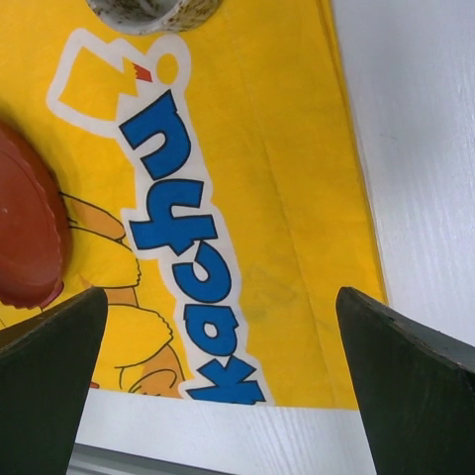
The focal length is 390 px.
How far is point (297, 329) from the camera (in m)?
0.253
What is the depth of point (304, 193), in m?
0.216
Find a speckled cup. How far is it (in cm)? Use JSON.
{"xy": [130, 17], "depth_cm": 19.1}
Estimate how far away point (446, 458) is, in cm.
7.7
